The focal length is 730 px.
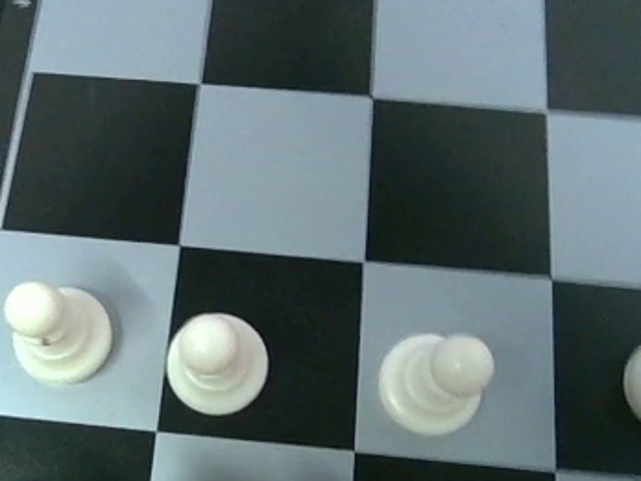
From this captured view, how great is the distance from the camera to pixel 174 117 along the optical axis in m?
0.130

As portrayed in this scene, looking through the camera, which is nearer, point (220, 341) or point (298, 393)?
point (220, 341)

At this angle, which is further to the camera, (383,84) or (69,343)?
(383,84)

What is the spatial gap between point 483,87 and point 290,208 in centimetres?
4.3

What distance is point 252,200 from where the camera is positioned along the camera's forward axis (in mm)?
126

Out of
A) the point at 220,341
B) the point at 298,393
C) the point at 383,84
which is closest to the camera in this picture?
the point at 220,341

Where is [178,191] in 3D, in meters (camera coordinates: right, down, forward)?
(-0.025, -0.009, 0.125)

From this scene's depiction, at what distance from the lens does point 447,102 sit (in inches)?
5.38

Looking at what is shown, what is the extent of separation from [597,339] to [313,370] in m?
0.047

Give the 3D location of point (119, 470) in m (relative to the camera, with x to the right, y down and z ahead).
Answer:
(-0.031, 0.036, 0.108)

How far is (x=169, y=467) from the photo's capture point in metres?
0.109

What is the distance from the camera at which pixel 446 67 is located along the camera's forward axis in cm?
13.9

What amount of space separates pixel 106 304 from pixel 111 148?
0.094ft

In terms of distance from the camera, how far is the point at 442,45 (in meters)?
0.141

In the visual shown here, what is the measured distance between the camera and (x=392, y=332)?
0.121 meters

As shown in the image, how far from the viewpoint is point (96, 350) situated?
0.111 meters

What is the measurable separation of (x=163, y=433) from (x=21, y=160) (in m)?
0.055

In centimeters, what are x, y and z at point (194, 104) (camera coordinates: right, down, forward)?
(-2.3, -2.5, 13.1)

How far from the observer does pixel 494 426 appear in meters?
0.117

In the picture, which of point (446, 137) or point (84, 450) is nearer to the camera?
point (84, 450)

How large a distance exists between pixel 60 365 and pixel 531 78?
98 millimetres

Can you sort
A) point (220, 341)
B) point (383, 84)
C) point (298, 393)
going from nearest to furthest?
1. point (220, 341)
2. point (298, 393)
3. point (383, 84)

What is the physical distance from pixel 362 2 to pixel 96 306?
7.7cm
